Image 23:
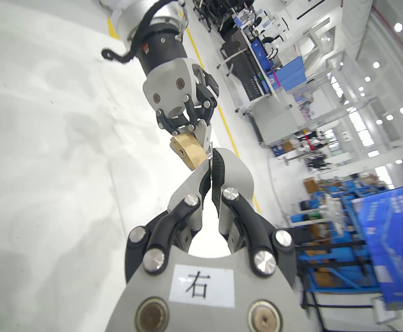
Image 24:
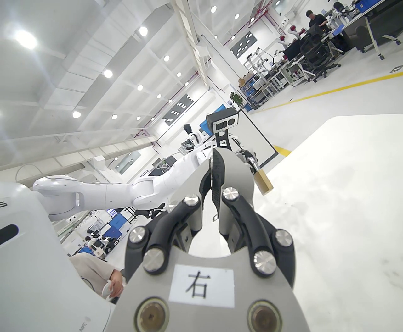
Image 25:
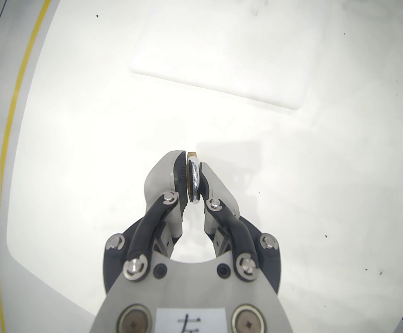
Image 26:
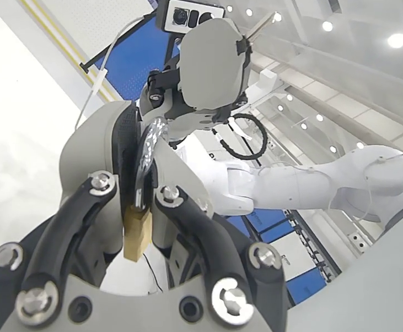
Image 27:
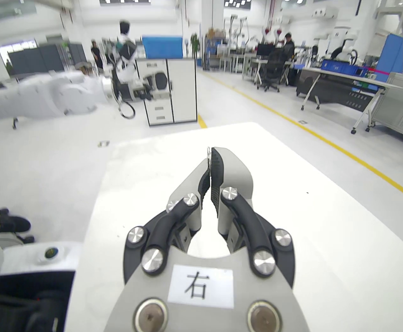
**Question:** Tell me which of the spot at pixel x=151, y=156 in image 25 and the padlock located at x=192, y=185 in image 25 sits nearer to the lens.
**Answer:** the padlock located at x=192, y=185 in image 25

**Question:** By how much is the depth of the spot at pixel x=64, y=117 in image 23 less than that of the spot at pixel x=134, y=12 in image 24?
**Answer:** 2.37 metres

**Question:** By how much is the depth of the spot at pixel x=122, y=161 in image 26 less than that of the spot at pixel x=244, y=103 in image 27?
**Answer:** 3.18 metres

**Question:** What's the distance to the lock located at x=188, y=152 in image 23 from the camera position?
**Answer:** 0.18 metres

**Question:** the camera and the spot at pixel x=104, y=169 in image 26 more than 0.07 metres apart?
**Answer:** yes

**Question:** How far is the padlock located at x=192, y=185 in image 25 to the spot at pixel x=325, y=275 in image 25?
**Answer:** 0.19 metres

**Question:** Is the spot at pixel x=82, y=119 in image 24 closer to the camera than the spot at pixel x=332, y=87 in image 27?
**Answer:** no

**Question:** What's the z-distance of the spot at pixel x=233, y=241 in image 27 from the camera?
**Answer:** 0.09 metres

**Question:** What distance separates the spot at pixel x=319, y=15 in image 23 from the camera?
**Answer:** 4.17 metres

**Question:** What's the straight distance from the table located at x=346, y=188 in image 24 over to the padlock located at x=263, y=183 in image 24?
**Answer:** 0.22 metres

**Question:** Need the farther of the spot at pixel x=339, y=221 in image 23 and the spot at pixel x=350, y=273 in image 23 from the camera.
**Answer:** the spot at pixel x=339, y=221 in image 23

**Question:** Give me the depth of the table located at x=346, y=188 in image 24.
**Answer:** 0.30 metres

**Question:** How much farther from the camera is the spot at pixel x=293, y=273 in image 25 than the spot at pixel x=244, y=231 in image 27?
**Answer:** 0.09 metres

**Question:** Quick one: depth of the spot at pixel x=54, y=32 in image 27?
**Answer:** 4.01 metres

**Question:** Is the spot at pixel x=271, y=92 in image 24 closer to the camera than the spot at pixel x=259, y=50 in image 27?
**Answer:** no

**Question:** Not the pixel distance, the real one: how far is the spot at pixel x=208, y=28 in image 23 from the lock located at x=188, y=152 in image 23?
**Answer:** 4.89 metres

